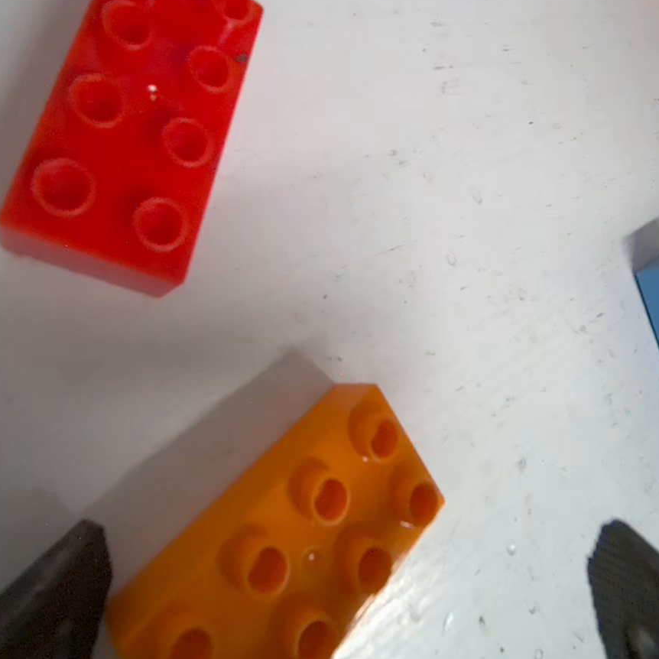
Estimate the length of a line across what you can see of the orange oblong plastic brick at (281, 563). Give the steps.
True size ≈ 3.4 cm
Opposite edges: (219, 498), (346, 631)
Apparent size = √((346 − 219)² + (631 − 498)²) = 184 px
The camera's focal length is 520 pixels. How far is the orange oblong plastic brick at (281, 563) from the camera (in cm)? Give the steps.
Distance = focal length × true size / apparent size = 520 × 3.4 / 184 = 9.6 cm
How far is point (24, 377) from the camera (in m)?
0.097
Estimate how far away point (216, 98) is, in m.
0.103
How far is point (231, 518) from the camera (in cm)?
9.6
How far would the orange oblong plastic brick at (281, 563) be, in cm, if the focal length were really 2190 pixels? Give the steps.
Distance = focal length × true size / apparent size = 2190 × 3.4 / 184 = 40.5 cm
